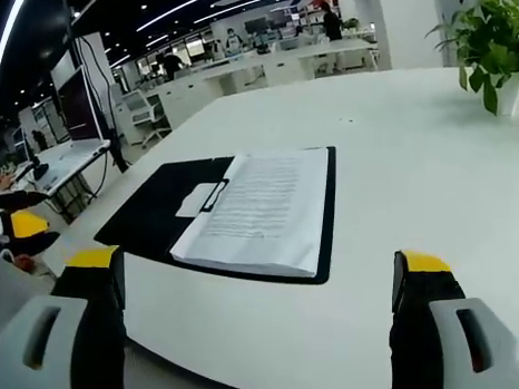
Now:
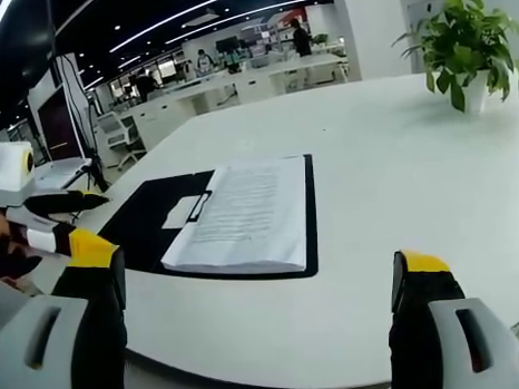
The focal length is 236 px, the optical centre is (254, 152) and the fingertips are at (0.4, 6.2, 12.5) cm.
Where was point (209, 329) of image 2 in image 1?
[212, 328]
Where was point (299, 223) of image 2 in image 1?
[314, 224]
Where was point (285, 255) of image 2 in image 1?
[296, 259]
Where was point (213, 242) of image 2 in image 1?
[224, 237]
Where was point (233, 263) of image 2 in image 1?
[243, 262]
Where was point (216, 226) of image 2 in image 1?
[229, 220]
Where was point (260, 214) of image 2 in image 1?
[275, 210]
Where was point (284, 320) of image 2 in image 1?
[288, 328]
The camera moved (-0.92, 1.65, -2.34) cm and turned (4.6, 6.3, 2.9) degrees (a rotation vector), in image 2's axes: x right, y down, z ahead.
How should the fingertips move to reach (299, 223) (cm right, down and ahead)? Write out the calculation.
Same point in image 1: (314, 224)
Lens distortion: small
Corrected for the turn = (314, 224) rotated by (-4.6, -6.3, -2.9) degrees = (292, 241)
Parallax in y = 241 - 223 = 18 px
Pixels from centre = 241 - 152 = 89 px
Depth = (focal length × move down - pixels from centre × move ahead) / parallax = (236 × 1.65 - 89 × (-2.34)) / 18 = (389.4 - (-208.26)) / 18 = 597.66 / 18 = 33.2 cm
Right of the camera ≈ 6.6 cm
Down from the camera ≈ 10.5 cm
Offset = (right, down, depth) - fingertips = (6.6, 10.5, 33.2) - (0.4, 6.2, 12.5) = (6.2, 4.3, 20.7) cm
Between the fingers? no
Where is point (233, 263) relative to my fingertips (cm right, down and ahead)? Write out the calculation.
Same point in image 1: (243, 262)
Lens distortion: small
Corrected for the turn = (243, 262) rotated by (-4.6, -6.3, -2.9) degrees = (222, 288)
Parallax in y = 288 - 263 = 25 px
Pixels from centre = 288 - 152 = 136 px
Depth = (focal length × move down - pixels from centre × move ahead) / parallax = (236 × 1.65 - 136 × (-2.34)) / 25 = (389.4 - (-318.24)) / 25 = 707.64 / 25 = 28.3 cm
Right of the camera ≈ -2.8 cm
Down from the camera ≈ 14.6 cm
Offset = (right, down, depth) - fingertips = (-2.8, 14.6, 28.3) - (0.4, 6.2, 12.5) = (-3.2, 8.4, 15.8) cm
Between the fingers? no
